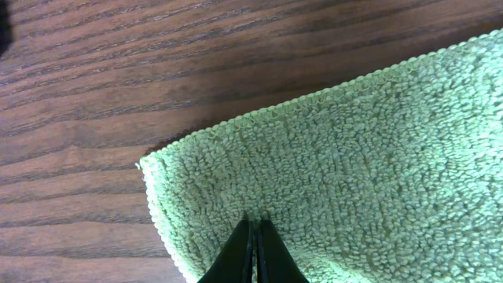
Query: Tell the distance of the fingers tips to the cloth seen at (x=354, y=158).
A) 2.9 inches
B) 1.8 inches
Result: B
